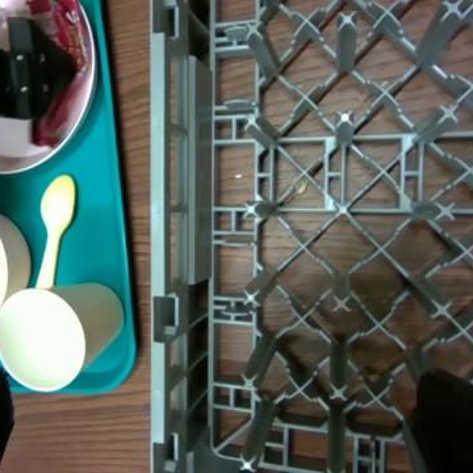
If someone said the camera shows the red snack wrapper at <67, 20> on the gripper's right, would you disagree or agree? Answer: disagree
If the image were mistakenly rotated 180 degrees, which side of centre would the red snack wrapper at <67, 20> land on, right or left? Answer: right
